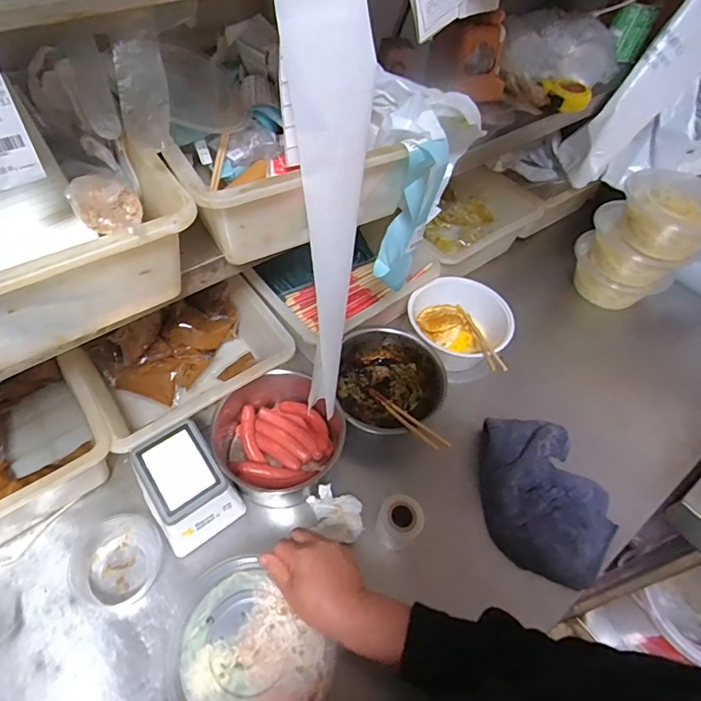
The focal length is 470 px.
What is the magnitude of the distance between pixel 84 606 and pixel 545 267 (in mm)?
962

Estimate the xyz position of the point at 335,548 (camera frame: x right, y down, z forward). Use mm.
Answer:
(-20, 209, 524)

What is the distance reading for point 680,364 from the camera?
2.948ft

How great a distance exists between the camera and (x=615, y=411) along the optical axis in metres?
0.828

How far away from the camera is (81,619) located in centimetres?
55.4

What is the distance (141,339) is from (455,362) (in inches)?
19.92

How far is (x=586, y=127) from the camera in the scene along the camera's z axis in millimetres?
895

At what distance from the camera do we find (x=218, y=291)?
29.87 inches

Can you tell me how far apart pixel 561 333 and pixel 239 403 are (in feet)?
2.020

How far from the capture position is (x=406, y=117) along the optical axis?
1.519 feet

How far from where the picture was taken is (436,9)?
17.49 inches

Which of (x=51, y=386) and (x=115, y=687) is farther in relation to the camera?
(x=51, y=386)

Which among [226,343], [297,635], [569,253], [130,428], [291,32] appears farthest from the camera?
[569,253]

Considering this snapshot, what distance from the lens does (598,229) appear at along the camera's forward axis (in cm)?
85.4

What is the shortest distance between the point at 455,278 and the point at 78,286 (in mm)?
616

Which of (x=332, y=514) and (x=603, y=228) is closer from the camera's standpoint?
(x=332, y=514)

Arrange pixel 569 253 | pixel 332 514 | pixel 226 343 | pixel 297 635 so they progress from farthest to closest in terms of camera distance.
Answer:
1. pixel 569 253
2. pixel 226 343
3. pixel 332 514
4. pixel 297 635

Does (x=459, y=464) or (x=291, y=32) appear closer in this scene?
(x=291, y=32)

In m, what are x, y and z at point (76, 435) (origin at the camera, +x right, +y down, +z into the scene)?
(-0.410, 0.123, 0.682)

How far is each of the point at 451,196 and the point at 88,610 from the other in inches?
38.47

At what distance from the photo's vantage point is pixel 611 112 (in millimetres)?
864

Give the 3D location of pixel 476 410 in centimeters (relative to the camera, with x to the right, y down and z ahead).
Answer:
(19.5, 9.1, 77.6)

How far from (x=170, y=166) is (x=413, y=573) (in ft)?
1.866
